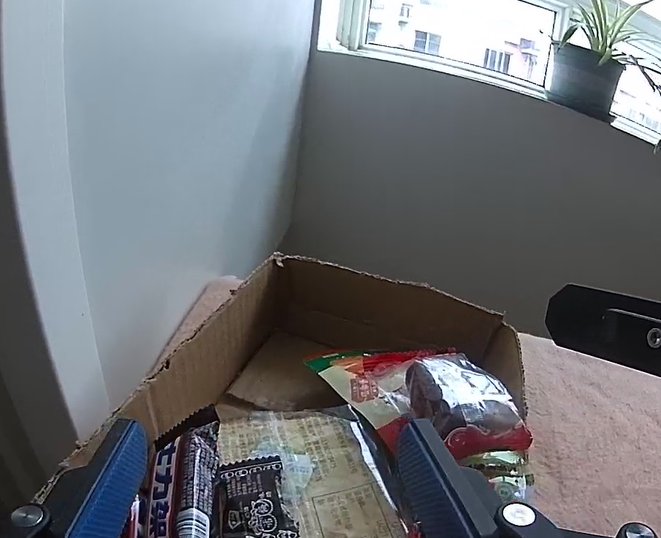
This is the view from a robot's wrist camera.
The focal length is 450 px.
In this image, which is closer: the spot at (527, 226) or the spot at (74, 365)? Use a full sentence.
From the camera's viewpoint, the closer of the spot at (527, 226) and the spot at (74, 365) is the spot at (74, 365).
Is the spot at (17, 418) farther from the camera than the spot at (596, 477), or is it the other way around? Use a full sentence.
Depth comparison of the spot at (17, 418) and the spot at (596, 477): the farther is the spot at (596, 477).
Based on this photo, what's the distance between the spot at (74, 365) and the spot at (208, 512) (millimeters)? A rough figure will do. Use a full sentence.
A string stretched from the spot at (74, 365) to the spot at (208, 512) would measure 91mm.
